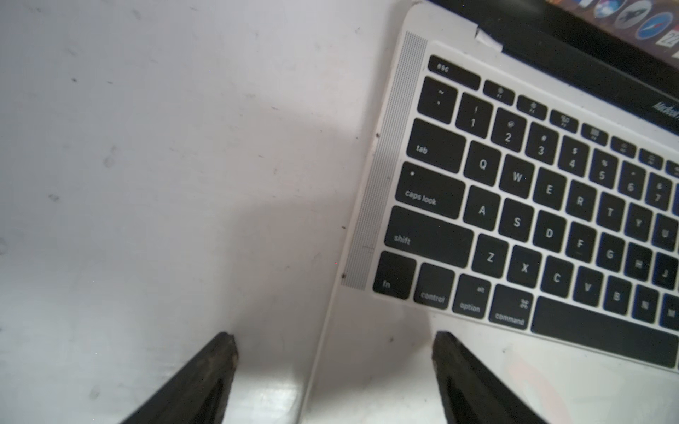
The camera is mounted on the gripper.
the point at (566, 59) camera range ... 110mm
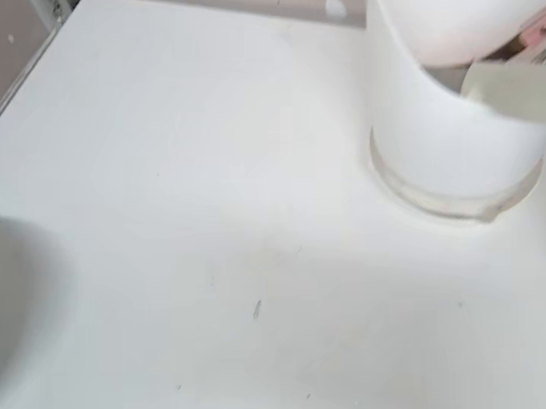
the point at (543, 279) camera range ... 287mm
